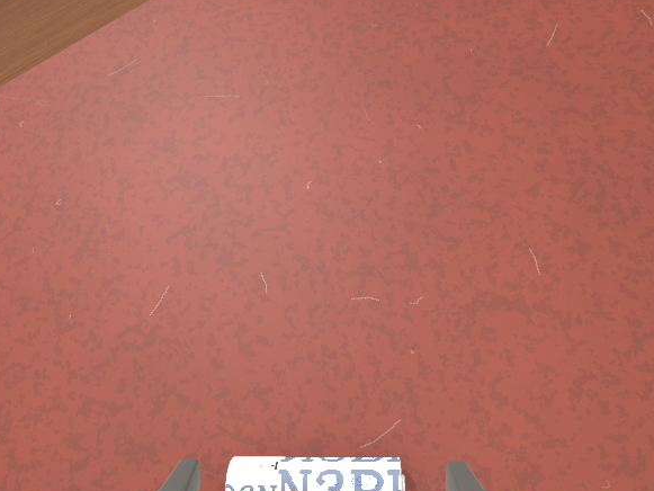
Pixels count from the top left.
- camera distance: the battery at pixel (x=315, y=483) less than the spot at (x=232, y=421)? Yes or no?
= yes
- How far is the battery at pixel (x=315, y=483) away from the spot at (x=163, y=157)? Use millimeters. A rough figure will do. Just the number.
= 177
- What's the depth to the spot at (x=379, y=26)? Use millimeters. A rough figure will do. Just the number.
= 281
